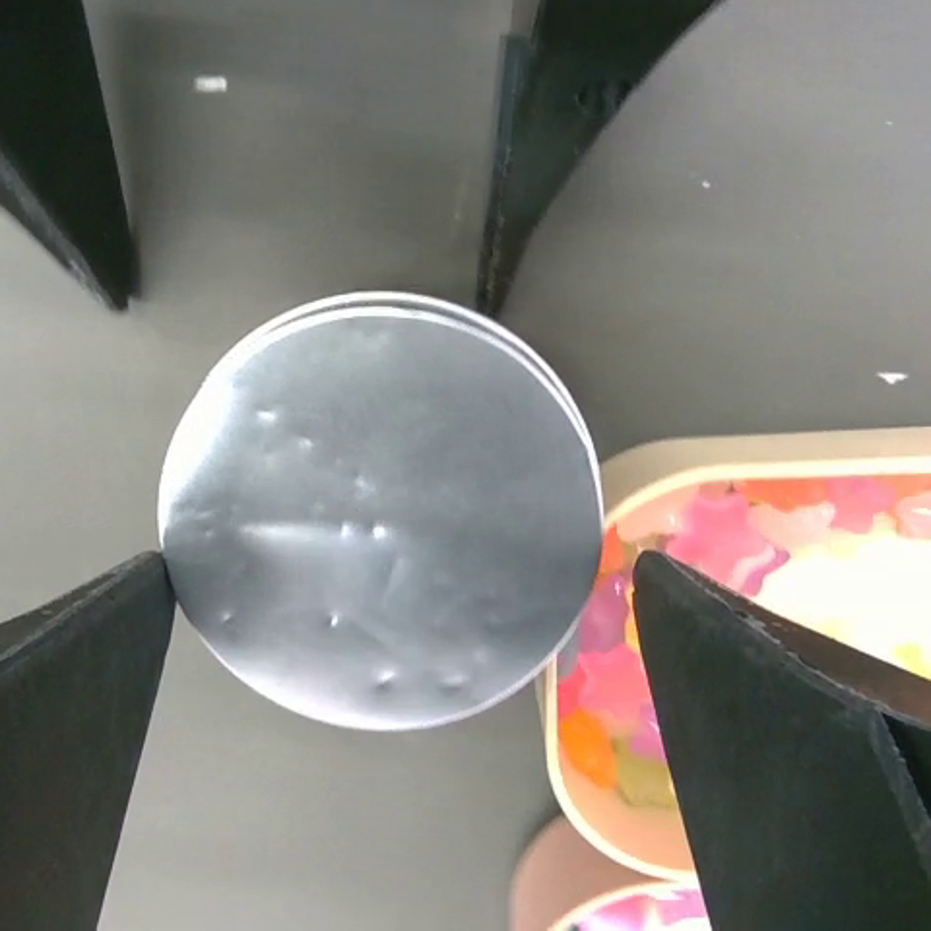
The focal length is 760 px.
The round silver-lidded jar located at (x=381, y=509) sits 2.0 cm from the gripper's fingertips.
